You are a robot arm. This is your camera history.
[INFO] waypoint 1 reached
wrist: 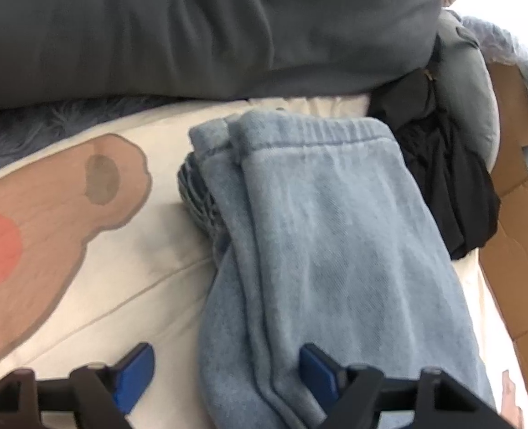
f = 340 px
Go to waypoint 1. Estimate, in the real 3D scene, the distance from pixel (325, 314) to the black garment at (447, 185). 301 mm
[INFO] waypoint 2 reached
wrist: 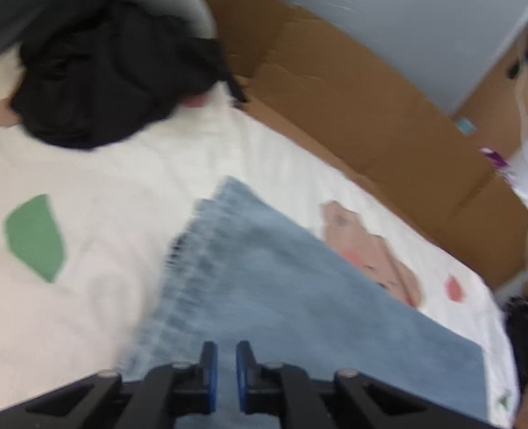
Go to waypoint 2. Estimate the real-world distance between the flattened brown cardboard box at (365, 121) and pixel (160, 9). 421 mm
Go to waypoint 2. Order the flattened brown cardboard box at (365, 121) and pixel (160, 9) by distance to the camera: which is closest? Pixel (160, 9)
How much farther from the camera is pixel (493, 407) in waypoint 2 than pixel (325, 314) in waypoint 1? 256 mm
